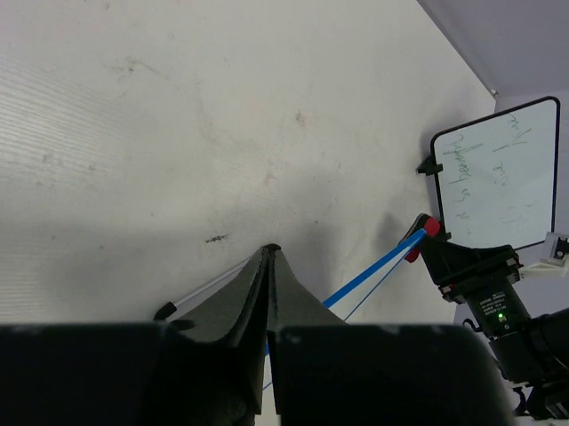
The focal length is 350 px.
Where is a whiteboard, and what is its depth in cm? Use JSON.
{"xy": [496, 181], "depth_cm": 62.2}
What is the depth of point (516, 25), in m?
0.600
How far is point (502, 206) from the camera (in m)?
0.647
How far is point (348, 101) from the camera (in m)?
0.461
